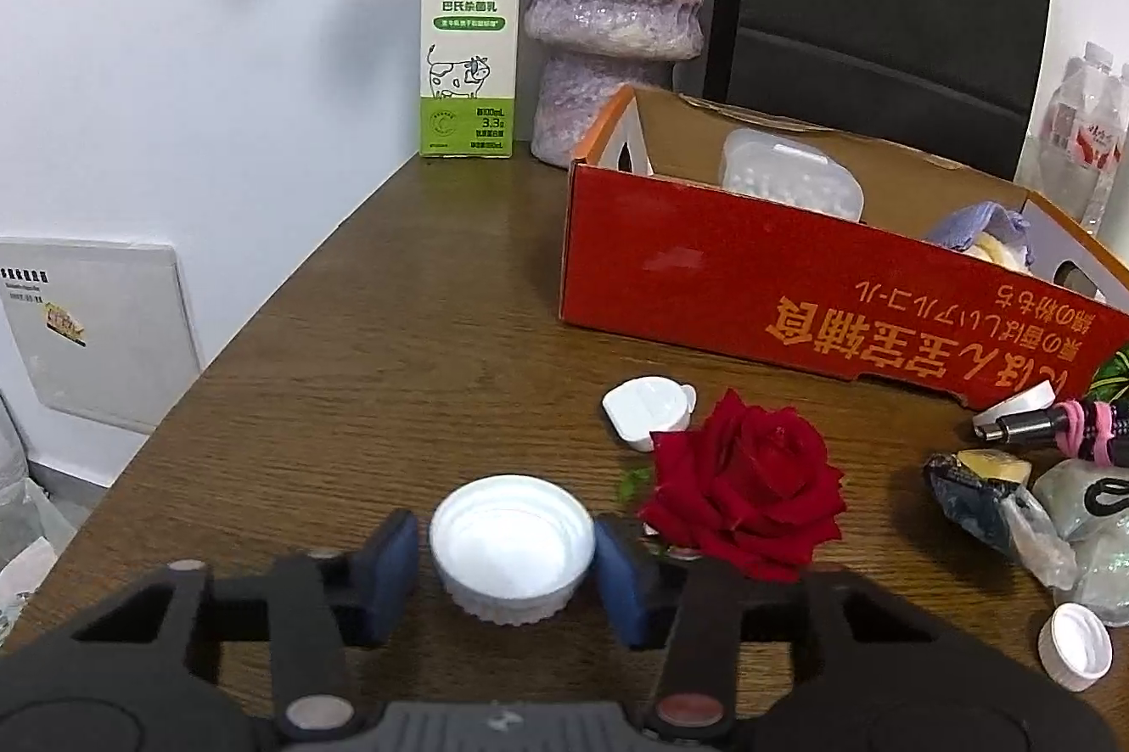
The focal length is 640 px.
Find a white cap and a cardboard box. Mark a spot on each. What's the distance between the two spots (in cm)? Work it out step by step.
White cap: at (544, 529), depth ≈ 13.8 cm
Cardboard box: at (671, 256), depth ≈ 23.6 cm
Difference in the image plane ≈ 9.6 cm
Depth difference = 23.6 − 13.8 = 9.8 cm
Distance = √(difference in the image plane² + depth difference²) = √(9.6² + 9.8²) = 13.7 cm
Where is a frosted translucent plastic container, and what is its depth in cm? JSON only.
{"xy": [761, 165], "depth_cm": 26.0}
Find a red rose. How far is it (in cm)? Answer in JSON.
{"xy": [747, 486], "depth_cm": 15.6}
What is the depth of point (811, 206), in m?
0.253
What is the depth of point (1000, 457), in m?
0.178
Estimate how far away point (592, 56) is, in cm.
40.3
